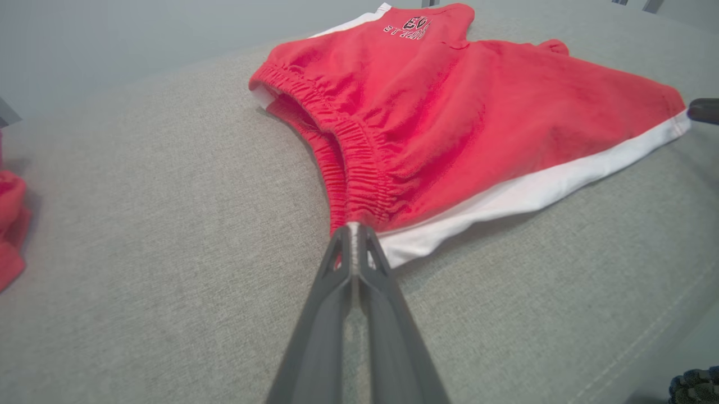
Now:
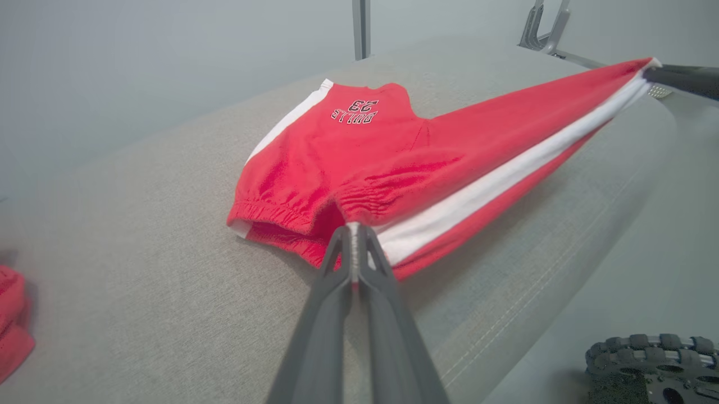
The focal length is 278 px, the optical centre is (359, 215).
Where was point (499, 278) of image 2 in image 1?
[662, 263]
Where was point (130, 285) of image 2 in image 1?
[153, 209]
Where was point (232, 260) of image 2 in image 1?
[290, 192]
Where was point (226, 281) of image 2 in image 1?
[280, 218]
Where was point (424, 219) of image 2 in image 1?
moved
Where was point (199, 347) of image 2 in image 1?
[238, 300]
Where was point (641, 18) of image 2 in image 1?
out of view
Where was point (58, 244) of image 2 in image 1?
[75, 155]
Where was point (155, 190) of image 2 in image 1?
[197, 107]
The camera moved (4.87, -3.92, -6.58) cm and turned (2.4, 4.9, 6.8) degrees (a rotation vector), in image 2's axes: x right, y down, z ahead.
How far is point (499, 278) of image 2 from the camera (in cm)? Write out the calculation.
Match in image 1: (662, 263)
Lens distortion: too large to triangulate
Depth ≈ 23.3 cm
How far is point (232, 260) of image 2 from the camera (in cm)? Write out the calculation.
Match in image 1: (290, 192)
Lens distortion: small
With the camera's turn undone = (290, 192) rotated by (-2.4, -4.9, -6.8) degrees = (263, 213)
Disparity in y = 213 - 260 = -47 px
Pixels from centre = 213 - 215 = -2 px
Depth = (focal length × move down - pixels from centre × move ahead) / disparity = (278 × (-3.92) - (-2) × (-6.58)) / (-47) = (-1089.76 - 13.16) / (-47) = -1102.92 / (-47) = 23.5 cm
